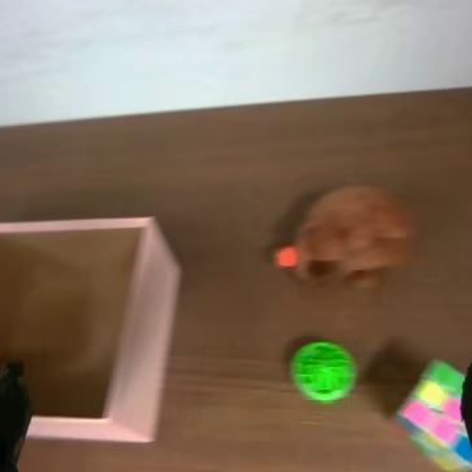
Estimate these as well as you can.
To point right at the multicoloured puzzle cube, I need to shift 15 cm right and 19 cm down.
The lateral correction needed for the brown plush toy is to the right.
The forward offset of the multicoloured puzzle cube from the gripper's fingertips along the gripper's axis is 16 cm.
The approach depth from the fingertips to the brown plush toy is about 29 cm.
